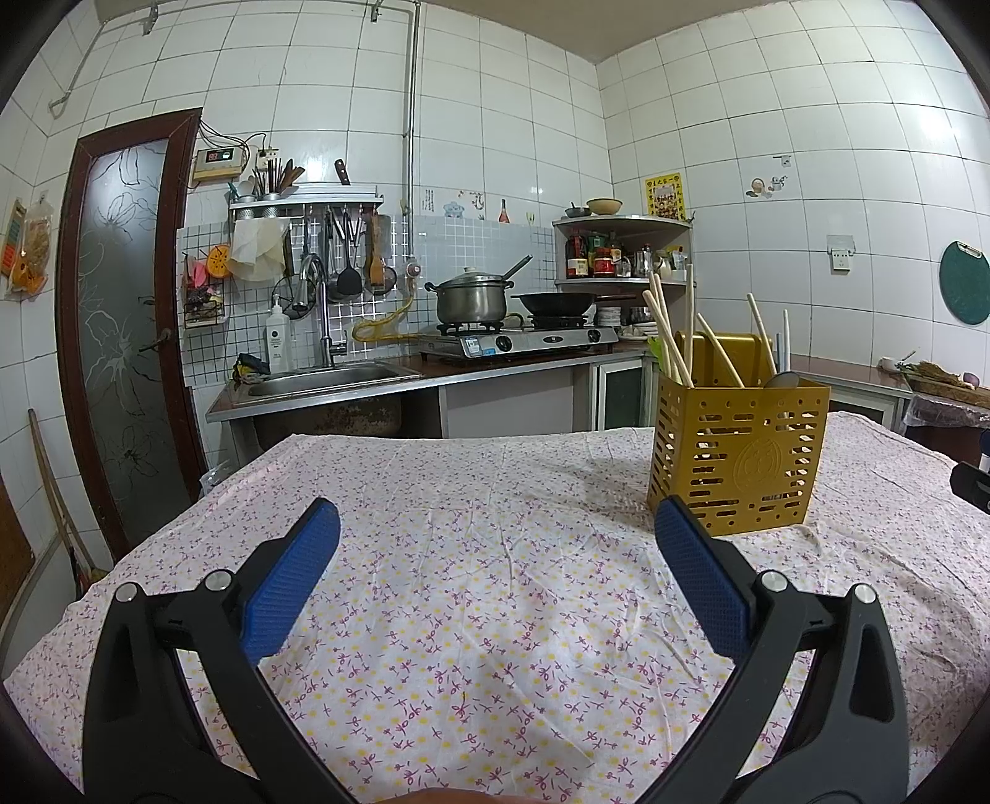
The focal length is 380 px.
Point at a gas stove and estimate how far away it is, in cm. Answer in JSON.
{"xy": [507, 341], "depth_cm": 119.4}
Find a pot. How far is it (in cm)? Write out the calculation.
Location: (472, 297)
Opposite edges: (477, 271), (489, 323)
Size in pixels = sqrt((489 - 477)**2 + (323 - 271)**2) = 53 px
Physical size ~ 18.0 cm
Depth = focal length * physical size / size in pixels = 380 * 18.0 / 53 = 129.1 cm
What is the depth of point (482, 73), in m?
1.461
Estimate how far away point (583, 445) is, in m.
0.481
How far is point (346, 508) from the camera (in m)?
0.337
